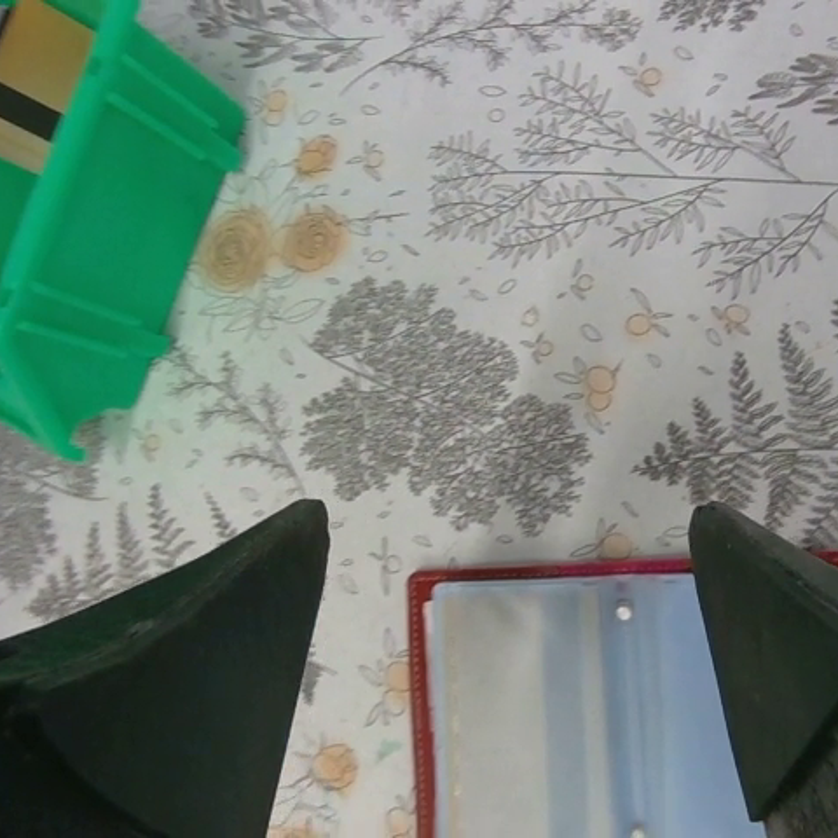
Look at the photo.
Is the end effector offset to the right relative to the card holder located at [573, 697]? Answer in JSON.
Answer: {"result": false}
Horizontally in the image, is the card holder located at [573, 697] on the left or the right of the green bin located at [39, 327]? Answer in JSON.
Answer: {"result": "right"}
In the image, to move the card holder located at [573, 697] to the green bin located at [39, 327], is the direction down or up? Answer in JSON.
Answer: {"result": "up"}
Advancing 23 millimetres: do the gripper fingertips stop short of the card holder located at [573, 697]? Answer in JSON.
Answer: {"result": false}
